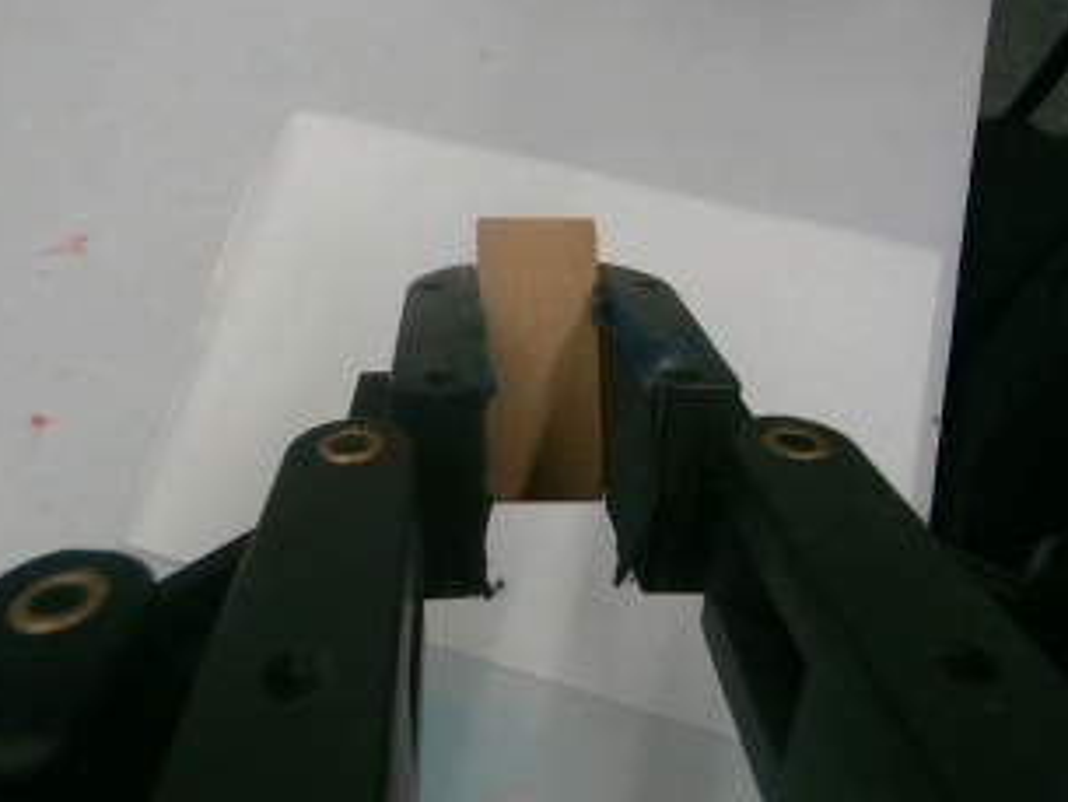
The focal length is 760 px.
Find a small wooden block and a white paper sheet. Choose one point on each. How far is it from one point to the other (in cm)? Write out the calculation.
Small wooden block: pixel (537, 250), depth ≈ 10.5 cm
White paper sheet: pixel (810, 299), depth ≈ 16.5 cm
Gap in the image plane ≈ 6.3 cm
Depth gap = 16.5 - 10.5 = 6.0 cm
Straight-line distance = √(gap in the image plane² + depth gap²) = √(6.3² + 6.0²) = 8.7 cm
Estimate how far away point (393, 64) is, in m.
0.192
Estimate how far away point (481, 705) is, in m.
0.140
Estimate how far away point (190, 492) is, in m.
0.157
